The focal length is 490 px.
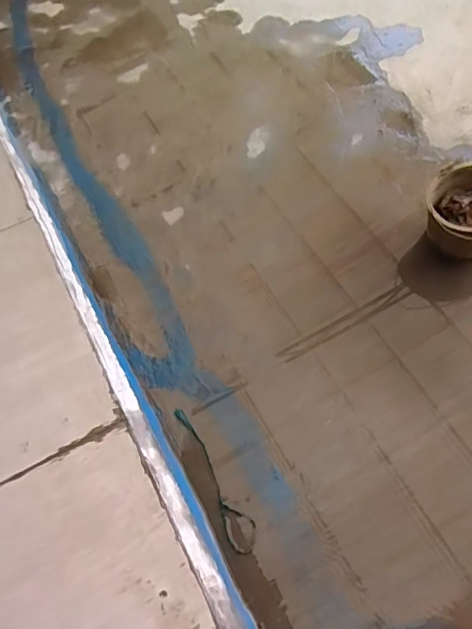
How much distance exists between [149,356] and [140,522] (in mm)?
475

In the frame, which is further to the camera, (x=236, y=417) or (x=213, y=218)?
(x=213, y=218)

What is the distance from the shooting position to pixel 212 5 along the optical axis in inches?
91.34

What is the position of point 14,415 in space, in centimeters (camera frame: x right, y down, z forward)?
(-59.3, 26.9, 132.2)

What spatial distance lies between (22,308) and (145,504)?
2.275 feet

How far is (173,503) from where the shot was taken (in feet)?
3.978

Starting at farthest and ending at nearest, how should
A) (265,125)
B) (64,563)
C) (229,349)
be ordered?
(265,125) → (229,349) → (64,563)

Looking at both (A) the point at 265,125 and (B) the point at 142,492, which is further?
(A) the point at 265,125

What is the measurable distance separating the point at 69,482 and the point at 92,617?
0.303 metres

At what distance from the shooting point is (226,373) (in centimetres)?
141.6

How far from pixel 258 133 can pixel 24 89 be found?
3.191ft

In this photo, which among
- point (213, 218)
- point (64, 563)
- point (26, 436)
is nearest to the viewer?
point (64, 563)

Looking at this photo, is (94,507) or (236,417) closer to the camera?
(94,507)

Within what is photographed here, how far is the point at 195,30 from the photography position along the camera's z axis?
2.272 m

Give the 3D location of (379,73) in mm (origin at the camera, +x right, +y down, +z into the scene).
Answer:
(596, -1001, 2050)

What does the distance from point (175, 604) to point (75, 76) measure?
1969 mm

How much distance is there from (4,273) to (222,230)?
691 mm

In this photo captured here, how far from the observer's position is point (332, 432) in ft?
4.340

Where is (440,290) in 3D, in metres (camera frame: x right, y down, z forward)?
(0.677, -0.080, 1.636)

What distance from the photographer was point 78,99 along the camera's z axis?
6.860ft

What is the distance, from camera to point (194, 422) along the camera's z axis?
4.464 ft

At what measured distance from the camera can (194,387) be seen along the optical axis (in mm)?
1401

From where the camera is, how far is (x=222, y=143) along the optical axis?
1937mm
